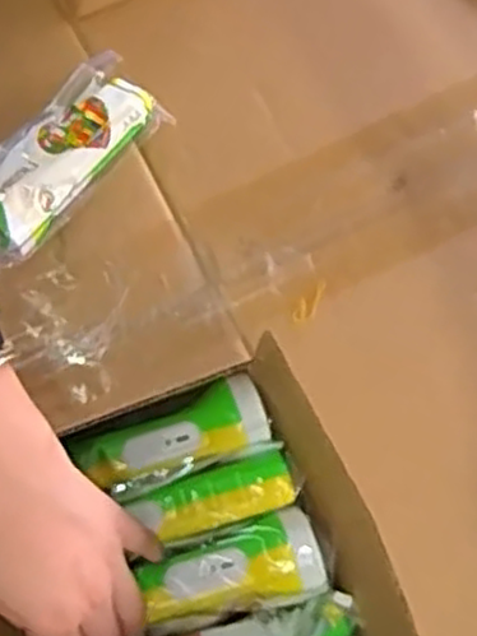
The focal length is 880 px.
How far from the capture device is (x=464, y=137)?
29.06 inches

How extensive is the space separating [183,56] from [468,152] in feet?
0.824

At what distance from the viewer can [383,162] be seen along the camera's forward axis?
2.384 feet

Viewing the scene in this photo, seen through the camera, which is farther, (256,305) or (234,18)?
(234,18)

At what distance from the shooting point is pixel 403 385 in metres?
0.659

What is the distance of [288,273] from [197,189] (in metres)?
0.104

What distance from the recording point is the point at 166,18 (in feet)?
2.479

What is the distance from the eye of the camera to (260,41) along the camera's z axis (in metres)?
0.764

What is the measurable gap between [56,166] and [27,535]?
33.4 cm

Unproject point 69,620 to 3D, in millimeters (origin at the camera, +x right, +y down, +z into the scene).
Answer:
(-82, 146, 428)

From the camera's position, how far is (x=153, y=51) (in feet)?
2.444

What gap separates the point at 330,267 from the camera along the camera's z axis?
0.684 m

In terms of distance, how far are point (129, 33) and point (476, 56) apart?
0.298 m

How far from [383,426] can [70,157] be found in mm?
306

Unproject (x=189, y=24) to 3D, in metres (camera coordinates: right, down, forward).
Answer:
(-0.043, -0.258, 0.759)

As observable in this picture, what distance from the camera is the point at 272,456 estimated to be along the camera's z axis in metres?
0.532

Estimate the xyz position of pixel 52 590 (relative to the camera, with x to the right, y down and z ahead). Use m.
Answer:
(-0.088, 0.129, 0.417)

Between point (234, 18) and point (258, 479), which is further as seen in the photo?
point (234, 18)

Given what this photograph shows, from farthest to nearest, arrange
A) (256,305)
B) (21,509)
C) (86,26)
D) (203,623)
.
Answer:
(86,26) > (256,305) > (203,623) > (21,509)

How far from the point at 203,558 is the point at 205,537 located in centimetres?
1.3

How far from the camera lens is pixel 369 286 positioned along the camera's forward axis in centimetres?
68.0

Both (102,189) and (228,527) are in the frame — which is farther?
(102,189)

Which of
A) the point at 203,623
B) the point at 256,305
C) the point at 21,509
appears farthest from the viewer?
the point at 256,305
